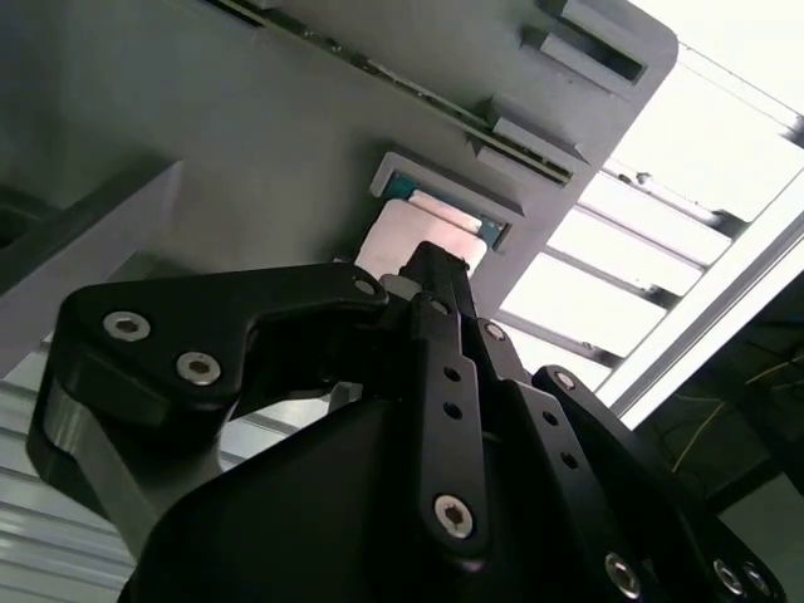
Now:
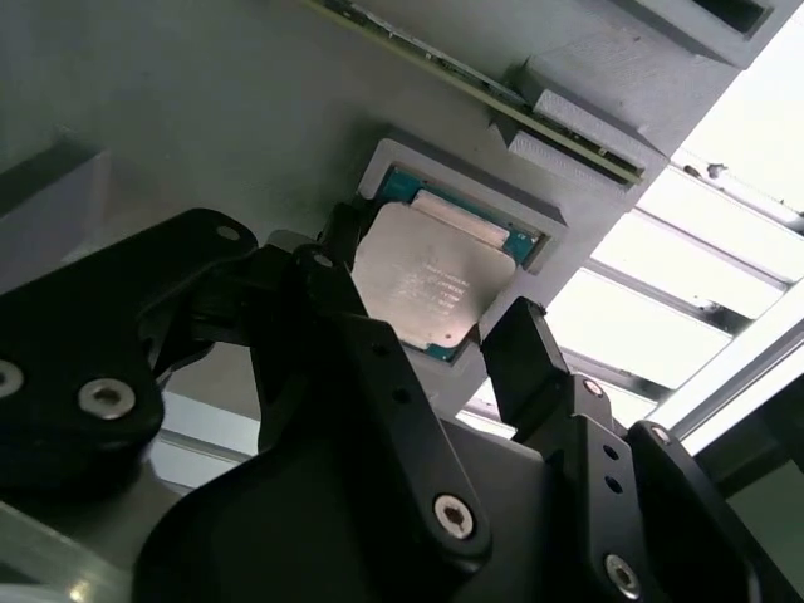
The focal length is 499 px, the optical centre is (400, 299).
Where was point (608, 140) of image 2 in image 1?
[547, 152]
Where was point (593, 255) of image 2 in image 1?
[549, 243]
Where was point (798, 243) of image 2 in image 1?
[712, 235]
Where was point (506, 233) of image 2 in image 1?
[479, 222]
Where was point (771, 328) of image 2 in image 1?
[696, 304]
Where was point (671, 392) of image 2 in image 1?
[622, 360]
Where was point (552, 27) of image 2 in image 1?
[508, 73]
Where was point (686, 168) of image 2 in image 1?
[620, 176]
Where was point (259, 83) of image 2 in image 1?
[297, 112]
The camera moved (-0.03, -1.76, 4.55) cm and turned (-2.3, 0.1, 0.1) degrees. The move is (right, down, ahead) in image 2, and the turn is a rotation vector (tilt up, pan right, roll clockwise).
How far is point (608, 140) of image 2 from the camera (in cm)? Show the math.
Same point in image 1: (547, 152)
Lens distortion: small
Corrected for the turn = (547, 152) rotated by (2.3, -0.1, -0.1) degrees = (548, 130)
Parallax in x = 548 − 608 = -60 px
Pixels from centre = 548 − 400 = 148 px
Depth = (focal length × move right − pixels from centre × move ahead) ÷ parallax = (499 × (-0.03) − 148 × 4.55) ÷ (-60) = (-14.97 − 673.4) ÷ (-60) = -688.37 ÷ (-60) = 11.5 cm
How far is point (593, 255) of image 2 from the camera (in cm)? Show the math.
Same point in image 1: (549, 243)
Lens distortion: small
Corrected for the turn = (549, 243) rotated by (2.3, -0.1, -0.1) degrees = (549, 222)
Parallax in x = 549 − 593 = -44 px
Pixels from centre = 549 − 400 = 149 px
Depth = (focal length × move right − pixels from centre × move ahead) ÷ parallax = (499 × (-0.03) − 149 × 4.55) ÷ (-44) = (-14.97 − 677.95) ÷ (-44) = -692.92 ÷ (-44) = 15.7 cm
